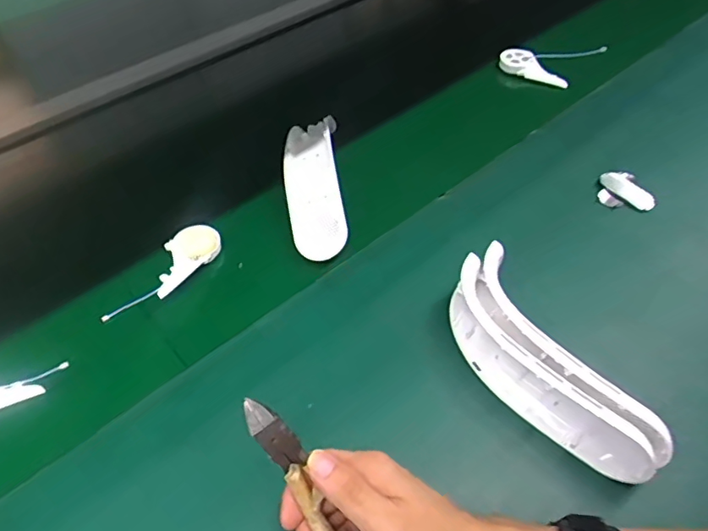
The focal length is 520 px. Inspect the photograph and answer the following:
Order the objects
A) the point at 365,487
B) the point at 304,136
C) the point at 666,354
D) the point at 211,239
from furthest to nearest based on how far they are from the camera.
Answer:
the point at 666,354
the point at 304,136
the point at 211,239
the point at 365,487

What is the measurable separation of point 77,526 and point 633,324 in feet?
2.02

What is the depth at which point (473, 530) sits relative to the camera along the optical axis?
0.30 meters

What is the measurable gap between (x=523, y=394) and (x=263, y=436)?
0.20 meters

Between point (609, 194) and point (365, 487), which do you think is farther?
point (609, 194)

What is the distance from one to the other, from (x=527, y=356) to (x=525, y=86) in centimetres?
47.6

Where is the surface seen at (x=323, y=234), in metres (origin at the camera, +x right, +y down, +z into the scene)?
(-0.029, -0.029, 0.497)

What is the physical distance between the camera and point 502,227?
2.096 ft

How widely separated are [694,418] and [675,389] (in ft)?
0.16

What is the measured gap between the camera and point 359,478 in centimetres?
30.0

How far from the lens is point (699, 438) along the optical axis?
68.3cm

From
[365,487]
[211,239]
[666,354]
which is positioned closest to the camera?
[365,487]

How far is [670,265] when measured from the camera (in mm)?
557

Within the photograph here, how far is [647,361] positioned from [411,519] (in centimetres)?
51.2

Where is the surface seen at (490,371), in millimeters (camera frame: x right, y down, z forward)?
(107, 84, 412)

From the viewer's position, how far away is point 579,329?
0.69 metres

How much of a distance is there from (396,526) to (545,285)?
46.0cm

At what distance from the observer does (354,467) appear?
0.31 meters

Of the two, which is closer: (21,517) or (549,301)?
(21,517)

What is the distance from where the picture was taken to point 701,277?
54.9 centimetres

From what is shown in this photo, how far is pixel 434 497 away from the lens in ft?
0.99

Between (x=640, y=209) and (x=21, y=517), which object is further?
(x=640, y=209)

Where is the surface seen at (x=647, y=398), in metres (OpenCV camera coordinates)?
(0.389, 0.176, 0.693)
